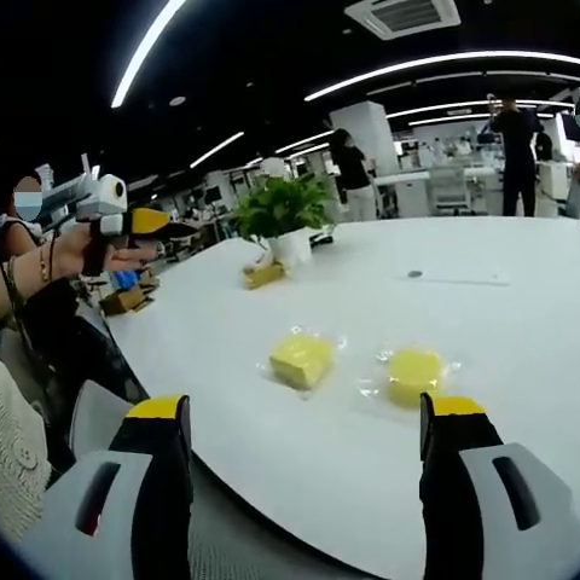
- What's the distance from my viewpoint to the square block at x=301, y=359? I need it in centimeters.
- 39.0 centimeters
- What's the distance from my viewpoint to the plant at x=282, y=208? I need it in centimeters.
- 73.5 centimeters
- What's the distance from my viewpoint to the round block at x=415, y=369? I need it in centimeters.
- 30.2 centimeters
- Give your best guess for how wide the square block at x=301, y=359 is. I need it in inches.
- 3.9 inches
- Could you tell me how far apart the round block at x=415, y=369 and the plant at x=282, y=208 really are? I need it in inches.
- 23.3 inches
